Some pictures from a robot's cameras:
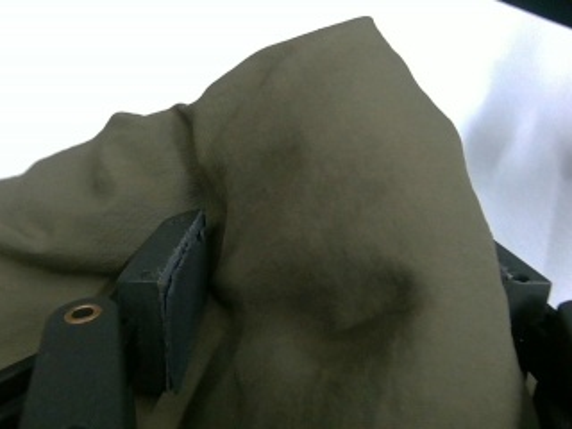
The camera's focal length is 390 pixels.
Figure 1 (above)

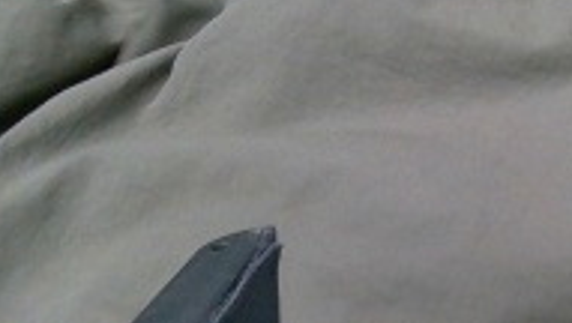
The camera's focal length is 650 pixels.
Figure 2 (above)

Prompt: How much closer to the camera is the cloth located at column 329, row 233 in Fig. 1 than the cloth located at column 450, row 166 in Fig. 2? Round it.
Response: 5 inches

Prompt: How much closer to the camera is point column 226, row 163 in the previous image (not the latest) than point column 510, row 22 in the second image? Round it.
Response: 5 inches

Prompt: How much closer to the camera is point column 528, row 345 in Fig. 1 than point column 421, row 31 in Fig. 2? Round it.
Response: 6 inches

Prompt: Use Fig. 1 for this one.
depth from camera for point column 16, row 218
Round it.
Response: 5 inches

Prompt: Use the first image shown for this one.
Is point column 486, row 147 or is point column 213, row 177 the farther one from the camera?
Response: Point column 486, row 147

